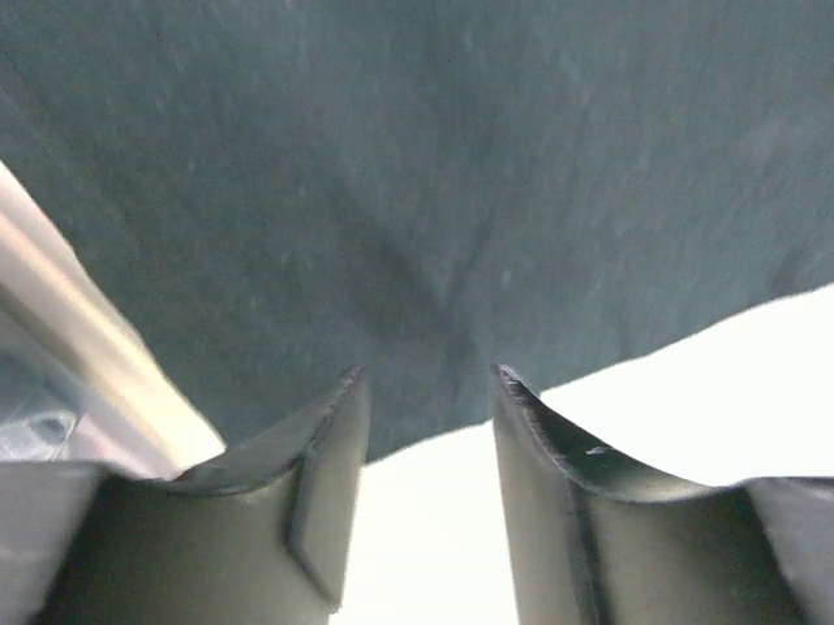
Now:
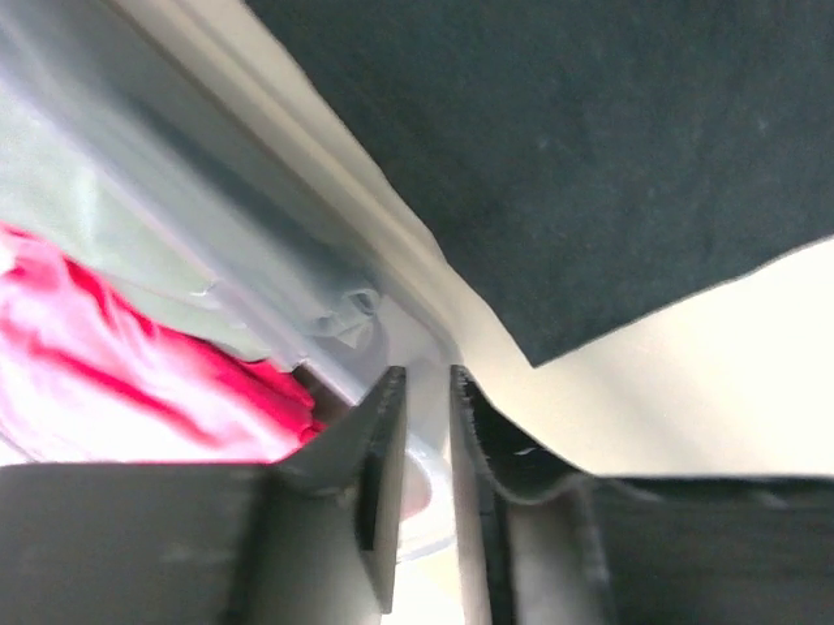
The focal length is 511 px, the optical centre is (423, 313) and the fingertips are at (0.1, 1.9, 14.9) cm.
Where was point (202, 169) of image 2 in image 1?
out of view
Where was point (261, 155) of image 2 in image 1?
out of view
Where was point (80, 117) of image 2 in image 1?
out of view
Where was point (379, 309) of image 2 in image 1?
[73, 435]
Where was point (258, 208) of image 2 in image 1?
out of view
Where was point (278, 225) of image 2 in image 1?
out of view
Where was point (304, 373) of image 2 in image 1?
out of view
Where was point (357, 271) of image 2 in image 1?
[48, 389]
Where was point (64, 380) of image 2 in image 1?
out of view
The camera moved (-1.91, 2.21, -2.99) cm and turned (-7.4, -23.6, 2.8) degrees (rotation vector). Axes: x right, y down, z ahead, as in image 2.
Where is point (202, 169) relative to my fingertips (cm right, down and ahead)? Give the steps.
In image 1: out of view, so can't triangulate
Estimated depth ≈ 17.7 cm
Right of the camera = (x - centre x) · depth / focal length = (202 - 423) · 17.7 / 511 = -7.7 cm
Down from the camera = (y - centre y) · depth / focal length = (169 - 313) · 17.7 / 511 = -5.0 cm
From the fingertips = (right, down, depth) - fingertips = (-7.7, -5.0, 17.7) - (0.1, 1.9, 14.9) = (-7.8, -6.9, 2.8) cm
Is that point where the fingertips would close? no
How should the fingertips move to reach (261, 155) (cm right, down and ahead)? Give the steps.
In image 1: out of view, so can't triangulate
Estimated depth ≈ 21.1 cm
Right of the camera = (x - centre x) · depth / focal length = (261 - 423) · 21.1 / 511 = -6.7 cm
Down from the camera = (y - centre y) · depth / focal length = (155 - 313) · 21.1 / 511 = -6.5 cm
From the fingertips = (right, down, depth) - fingertips = (-6.7, -6.5, 21.1) - (0.1, 1.9, 14.9) = (-6.8, -8.4, 6.2) cm
Is that point where the fingertips would close? no
